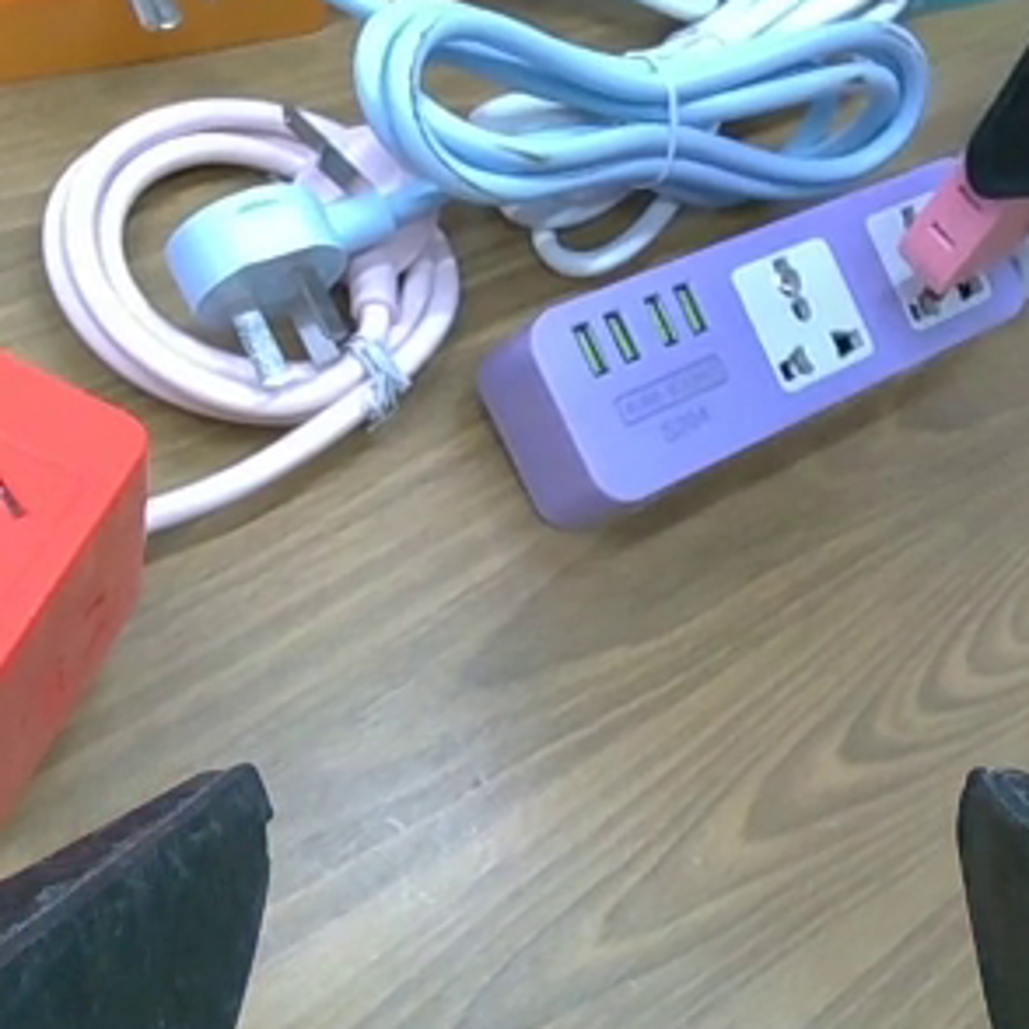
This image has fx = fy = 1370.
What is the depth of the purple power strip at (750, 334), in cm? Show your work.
Physical size ≈ 5.0 cm
Opposite edges: (708, 250), (796, 425)
Apparent size = √((796 - 708)² + (425 - 250)²) = 196 px
Depth = focal length × physical size / apparent size = 1370 × 5.0 / 196 = 34.9 cm
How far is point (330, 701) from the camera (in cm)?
30.4
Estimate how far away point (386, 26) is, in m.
0.29
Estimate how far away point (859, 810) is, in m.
0.34
